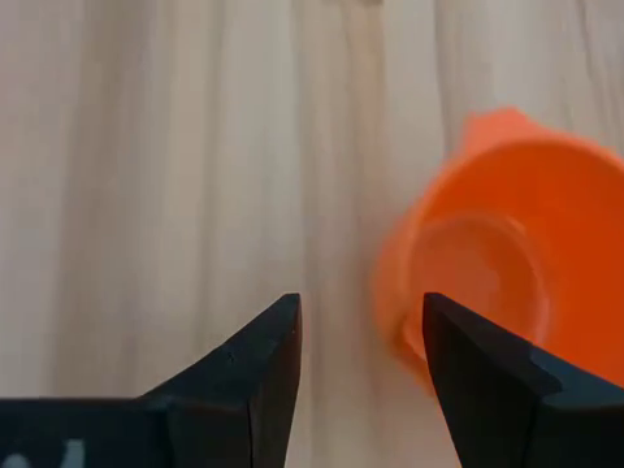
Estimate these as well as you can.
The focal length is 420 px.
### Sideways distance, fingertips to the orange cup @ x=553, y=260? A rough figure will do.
7 centimetres right.

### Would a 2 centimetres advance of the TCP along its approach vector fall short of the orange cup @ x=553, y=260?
Yes.

